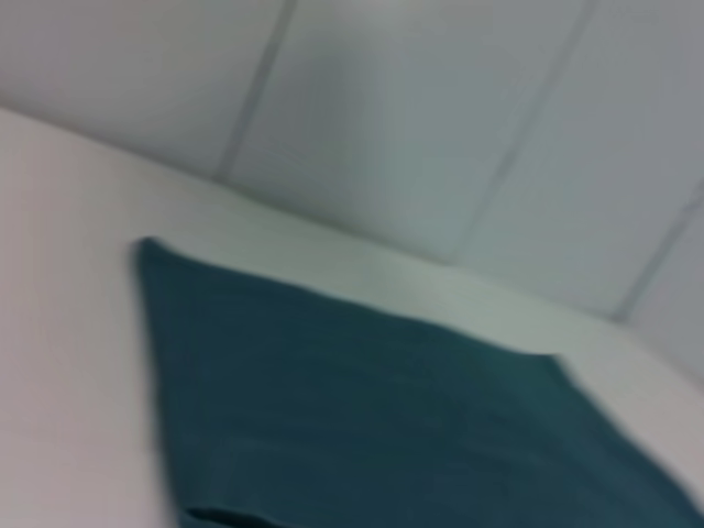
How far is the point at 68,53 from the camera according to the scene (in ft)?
2.617

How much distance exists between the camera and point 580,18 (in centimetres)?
94.6

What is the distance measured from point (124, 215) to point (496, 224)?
60.3 centimetres

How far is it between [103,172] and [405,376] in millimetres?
418

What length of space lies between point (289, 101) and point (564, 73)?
40.6 centimetres

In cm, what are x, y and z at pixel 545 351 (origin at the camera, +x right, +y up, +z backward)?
(25.6, -10.6, -86.1)

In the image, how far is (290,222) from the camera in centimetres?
89.7

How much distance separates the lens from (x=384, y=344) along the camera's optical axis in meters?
0.641

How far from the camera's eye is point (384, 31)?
88.2 cm

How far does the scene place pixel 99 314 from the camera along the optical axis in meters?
0.481

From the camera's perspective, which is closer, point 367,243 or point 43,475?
point 43,475

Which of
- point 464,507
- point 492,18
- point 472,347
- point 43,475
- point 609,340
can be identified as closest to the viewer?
point 43,475

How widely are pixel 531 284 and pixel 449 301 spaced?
311 millimetres

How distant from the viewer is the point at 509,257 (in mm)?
1098

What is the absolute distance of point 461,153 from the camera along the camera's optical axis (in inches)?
38.98

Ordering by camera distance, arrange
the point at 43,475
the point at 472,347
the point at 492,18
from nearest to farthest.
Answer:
the point at 43,475
the point at 472,347
the point at 492,18

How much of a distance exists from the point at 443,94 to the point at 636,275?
20.46 inches

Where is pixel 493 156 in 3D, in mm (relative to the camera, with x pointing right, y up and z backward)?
(222, 168, -1008)

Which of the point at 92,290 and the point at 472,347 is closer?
the point at 92,290

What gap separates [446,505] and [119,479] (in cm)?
21.1

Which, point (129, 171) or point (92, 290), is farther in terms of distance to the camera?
point (129, 171)

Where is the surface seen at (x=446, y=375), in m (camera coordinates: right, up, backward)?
(0.096, -0.102, -0.637)

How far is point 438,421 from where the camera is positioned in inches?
21.49
